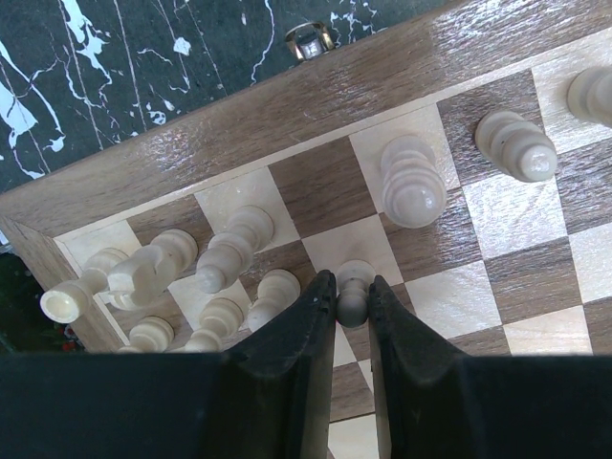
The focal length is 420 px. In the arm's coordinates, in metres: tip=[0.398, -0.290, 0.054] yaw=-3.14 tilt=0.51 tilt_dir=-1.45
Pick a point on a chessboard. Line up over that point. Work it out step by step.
Chessboard: pixel (594, 262)
Going straight down, the gripper lands at: (351, 282)
Offset right in the image ≈ 0.088 m
Offset up in the image ≈ 0.007 m
Image right, in the arm's axes = (cos(yaw), sin(yaw)) = (cos(-3.14), sin(-3.14)) = (-1.000, -0.002)
Image up, in the arm's axes = (-sin(yaw), cos(yaw)) = (0.002, -1.000)
Move = offset right × image right + offset up × image up = 0.088 × (-1.000, -0.002) + 0.007 × (0.002, -1.000) = (-0.088, -0.007) m
New position = tip + move = (0.398, -0.290) + (-0.088, -0.007) = (0.310, -0.297) m
Length of the move = √((-0.088)² + (-0.007)²) = 0.088 m
Already lined up (within 0.02 m)? 0.088 ≥ 0.02, so no
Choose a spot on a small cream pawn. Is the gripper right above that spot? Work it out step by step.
Small cream pawn: pixel (515, 145)
Going straight down, the gripper lands at: (351, 282)
Offset right in the image ≈ 0.043 m
Offset up in the image ≈ 0.054 m
Image right, in the arm's axes = (cos(yaw), sin(yaw)) = (cos(-3.14), sin(-3.14)) = (-1.000, -0.002)
Image up, in the arm's axes = (-sin(yaw), cos(yaw)) = (0.002, -1.000)
Move = offset right × image right + offset up × image up = 0.043 × (-1.000, -0.002) + 0.054 × (0.002, -1.000) = (-0.043, -0.054) m
New position = tip + move = (0.398, -0.290) + (-0.043, -0.054) = (0.355, -0.344) m
Length of the move = √((-0.043)² + (-0.054)²) = 0.069 m
Lined up (within 0.02 m)? 0.069 ≥ 0.02, so no
